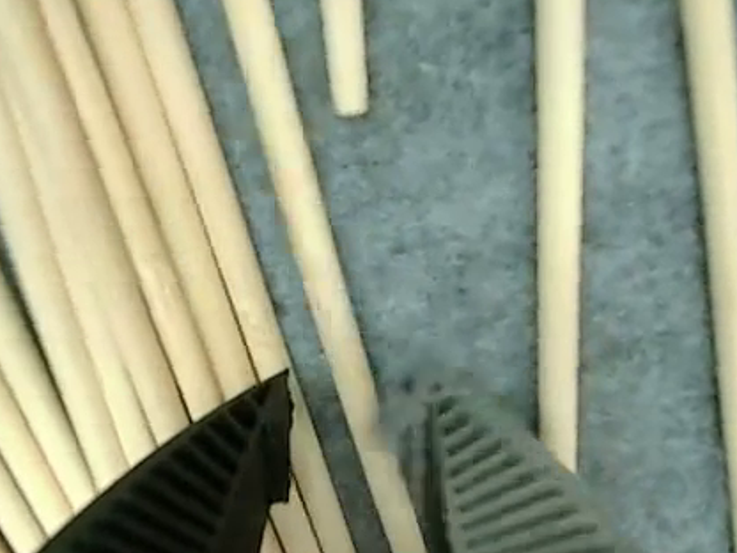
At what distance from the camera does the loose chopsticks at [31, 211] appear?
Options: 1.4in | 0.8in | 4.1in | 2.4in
4.1in
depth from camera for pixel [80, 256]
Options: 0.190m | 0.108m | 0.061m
0.108m
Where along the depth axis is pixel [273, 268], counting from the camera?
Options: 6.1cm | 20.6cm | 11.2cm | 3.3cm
11.2cm
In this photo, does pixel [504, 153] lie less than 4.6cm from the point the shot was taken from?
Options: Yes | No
No
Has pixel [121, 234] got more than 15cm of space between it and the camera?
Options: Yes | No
No
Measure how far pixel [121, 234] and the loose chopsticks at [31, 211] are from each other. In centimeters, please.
1.2cm.
